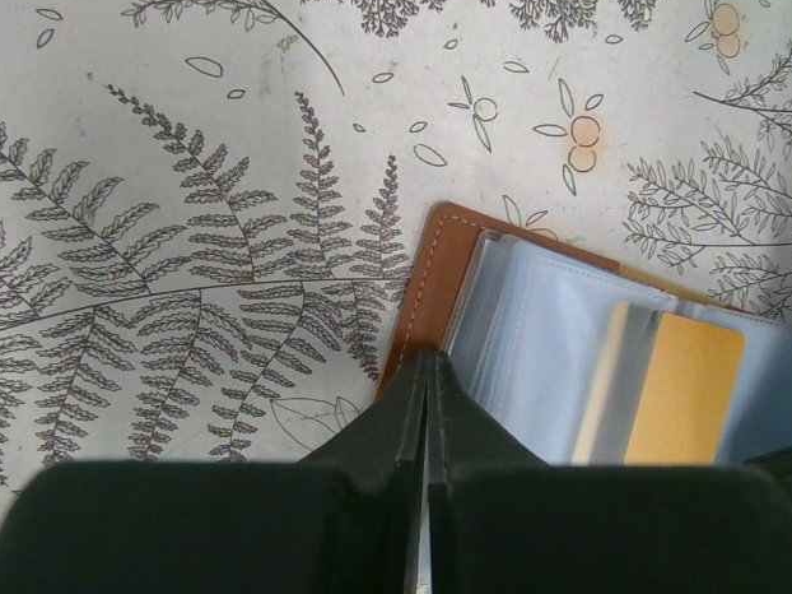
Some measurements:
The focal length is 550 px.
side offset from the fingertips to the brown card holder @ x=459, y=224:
0.008 m to the right.
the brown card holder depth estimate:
0.153 m.
